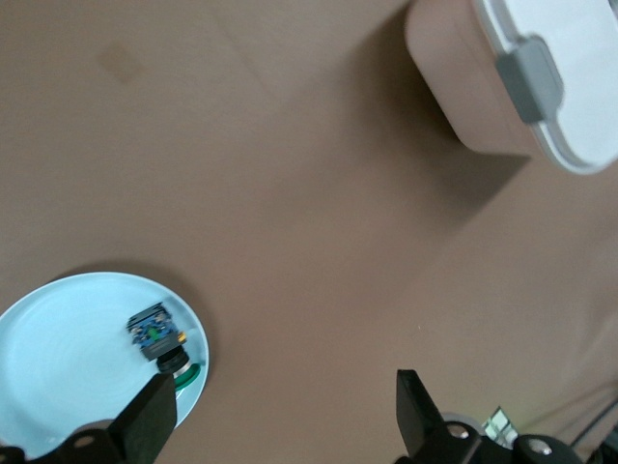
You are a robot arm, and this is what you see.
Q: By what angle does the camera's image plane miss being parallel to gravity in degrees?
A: 68 degrees
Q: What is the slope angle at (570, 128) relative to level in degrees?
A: 1 degree
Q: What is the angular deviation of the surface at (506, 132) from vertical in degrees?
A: 14 degrees
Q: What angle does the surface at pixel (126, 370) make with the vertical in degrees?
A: 88 degrees
